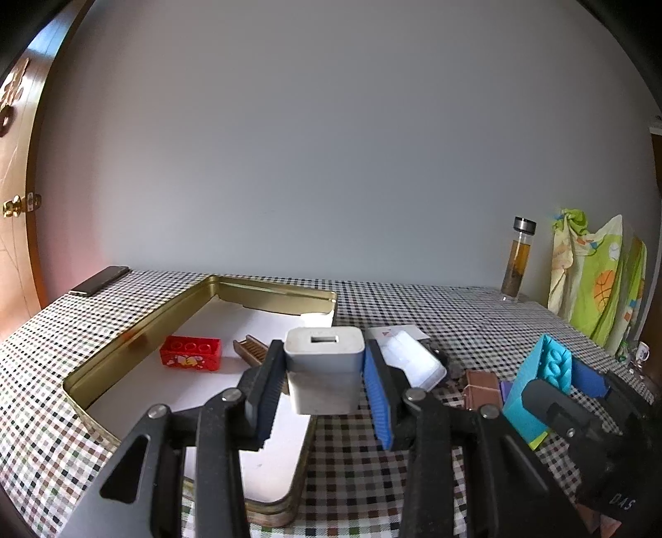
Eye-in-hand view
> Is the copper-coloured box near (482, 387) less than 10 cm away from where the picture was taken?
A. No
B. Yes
A. No
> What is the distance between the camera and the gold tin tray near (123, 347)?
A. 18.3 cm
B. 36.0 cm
A. 18.3 cm
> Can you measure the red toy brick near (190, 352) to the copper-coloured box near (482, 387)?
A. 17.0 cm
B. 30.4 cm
B. 30.4 cm
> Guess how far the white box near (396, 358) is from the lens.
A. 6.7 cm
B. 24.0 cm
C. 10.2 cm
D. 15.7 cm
B. 24.0 cm
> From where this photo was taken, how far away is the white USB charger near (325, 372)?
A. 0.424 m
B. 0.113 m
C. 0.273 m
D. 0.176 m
B. 0.113 m
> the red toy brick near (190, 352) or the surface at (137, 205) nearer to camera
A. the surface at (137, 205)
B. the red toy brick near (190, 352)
B. the red toy brick near (190, 352)
